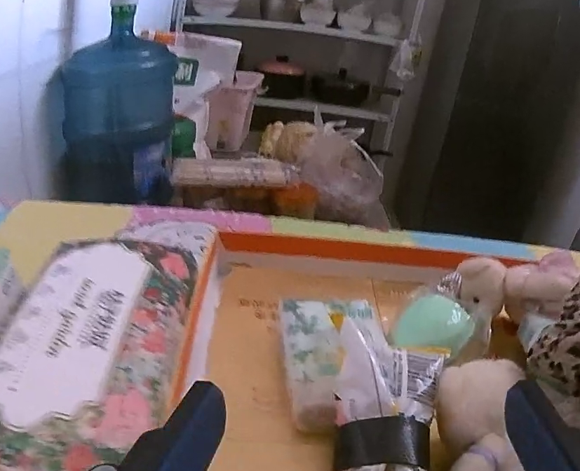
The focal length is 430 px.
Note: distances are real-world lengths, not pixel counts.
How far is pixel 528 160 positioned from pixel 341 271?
1798 millimetres

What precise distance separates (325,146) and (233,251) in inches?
30.75

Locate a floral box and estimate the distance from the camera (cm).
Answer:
(84, 341), 15.2 cm

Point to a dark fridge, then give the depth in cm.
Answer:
(502, 88), 157.1 cm

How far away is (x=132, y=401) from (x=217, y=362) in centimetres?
9.1

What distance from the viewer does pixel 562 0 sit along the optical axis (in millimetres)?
1324

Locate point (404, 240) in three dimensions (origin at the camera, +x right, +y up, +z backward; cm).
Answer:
(10.2, -0.4, -37.6)

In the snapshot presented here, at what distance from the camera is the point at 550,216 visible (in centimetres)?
189.9

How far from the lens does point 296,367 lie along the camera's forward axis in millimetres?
197

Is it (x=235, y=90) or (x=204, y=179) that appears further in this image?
(x=235, y=90)

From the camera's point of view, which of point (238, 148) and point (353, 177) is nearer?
point (353, 177)

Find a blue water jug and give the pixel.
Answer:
(116,109)

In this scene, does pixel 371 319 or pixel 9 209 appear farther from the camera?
pixel 9 209

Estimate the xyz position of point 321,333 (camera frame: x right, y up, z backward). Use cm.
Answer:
(1.6, -5.0, -21.5)

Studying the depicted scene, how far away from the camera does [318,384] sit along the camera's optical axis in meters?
0.187

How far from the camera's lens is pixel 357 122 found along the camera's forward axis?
1940mm

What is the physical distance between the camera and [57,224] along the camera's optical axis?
1.110 feet

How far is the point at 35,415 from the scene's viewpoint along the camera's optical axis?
0.119 metres

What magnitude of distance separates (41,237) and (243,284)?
0.186 m

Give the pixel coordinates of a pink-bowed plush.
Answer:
(548, 275)

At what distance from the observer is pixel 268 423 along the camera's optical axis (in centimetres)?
19.3
